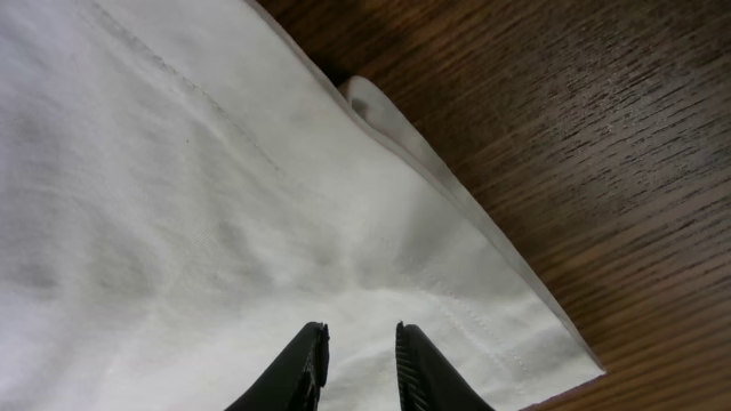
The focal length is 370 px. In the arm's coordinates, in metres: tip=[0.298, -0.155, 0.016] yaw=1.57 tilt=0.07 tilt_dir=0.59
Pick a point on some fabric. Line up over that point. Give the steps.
Fabric: pixel (222, 217)
Going straight down, the gripper lands at: (358, 278)
Gap right in the image ≈ -0.040 m
Gap up in the image ≈ 0.022 m
Image right, in the arm's axes = (cos(yaw), sin(yaw)) = (cos(1.57), sin(1.57)) = (0.001, 1.000)
Image up, in the arm's axes = (-sin(yaw), cos(yaw)) = (-1.000, 0.001)
Move = gap right × image right + gap up × image up = -0.040 × (0.001, 1.000) + 0.022 × (-1.000, 0.001) = (-0.022, -0.040) m
New position = tip + move = (0.298, -0.155) + (-0.022, -0.040) = (0.276, -0.195) m
Distance to move = √((-0.022)² + (-0.040)²) = 0.046 m
Lined up before moving (within 0.02 m)? 0.046 ≥ 0.02, so no
